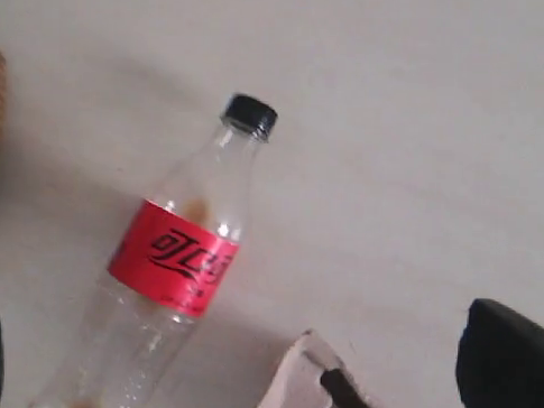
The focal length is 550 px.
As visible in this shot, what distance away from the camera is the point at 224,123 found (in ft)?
1.145

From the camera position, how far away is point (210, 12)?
37.1cm

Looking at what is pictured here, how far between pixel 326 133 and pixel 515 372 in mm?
279

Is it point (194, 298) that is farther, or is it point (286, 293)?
point (286, 293)

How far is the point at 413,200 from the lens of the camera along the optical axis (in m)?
0.374

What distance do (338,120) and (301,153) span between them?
0.111ft

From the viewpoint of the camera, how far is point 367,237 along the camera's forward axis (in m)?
0.368

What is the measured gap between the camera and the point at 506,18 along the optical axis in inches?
15.58

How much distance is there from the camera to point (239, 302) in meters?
0.355

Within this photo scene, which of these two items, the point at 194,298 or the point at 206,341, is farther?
the point at 206,341

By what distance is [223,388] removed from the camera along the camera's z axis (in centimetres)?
34.9

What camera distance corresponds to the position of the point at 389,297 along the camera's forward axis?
367mm

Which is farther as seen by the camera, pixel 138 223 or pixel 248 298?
pixel 248 298

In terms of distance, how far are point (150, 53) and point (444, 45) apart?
201 mm

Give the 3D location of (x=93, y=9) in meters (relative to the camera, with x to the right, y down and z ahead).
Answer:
(-0.118, -0.129, 0.359)

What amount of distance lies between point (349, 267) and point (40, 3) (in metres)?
0.266

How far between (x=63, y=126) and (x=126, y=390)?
0.565 ft

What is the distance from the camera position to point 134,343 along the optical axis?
34.5 cm

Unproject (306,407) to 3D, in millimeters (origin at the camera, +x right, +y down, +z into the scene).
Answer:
(19, 112, 310)

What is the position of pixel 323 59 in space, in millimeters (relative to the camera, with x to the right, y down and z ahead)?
(35, -98, 377)

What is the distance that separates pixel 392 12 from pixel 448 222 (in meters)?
0.148
